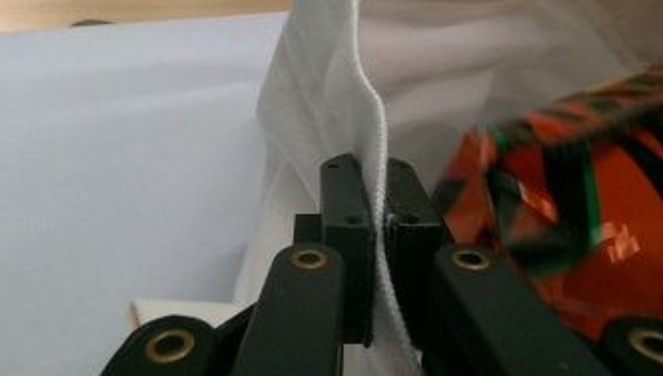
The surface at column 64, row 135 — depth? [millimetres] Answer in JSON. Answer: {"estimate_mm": 224}
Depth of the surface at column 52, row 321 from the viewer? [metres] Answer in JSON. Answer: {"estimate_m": 0.172}
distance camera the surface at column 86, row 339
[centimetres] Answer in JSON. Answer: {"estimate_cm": 17.3}
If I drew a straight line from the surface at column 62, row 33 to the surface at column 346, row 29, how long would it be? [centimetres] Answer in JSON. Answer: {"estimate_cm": 24.0}
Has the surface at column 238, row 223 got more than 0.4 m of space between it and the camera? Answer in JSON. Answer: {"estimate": false}
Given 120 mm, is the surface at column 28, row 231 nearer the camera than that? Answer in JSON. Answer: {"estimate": false}
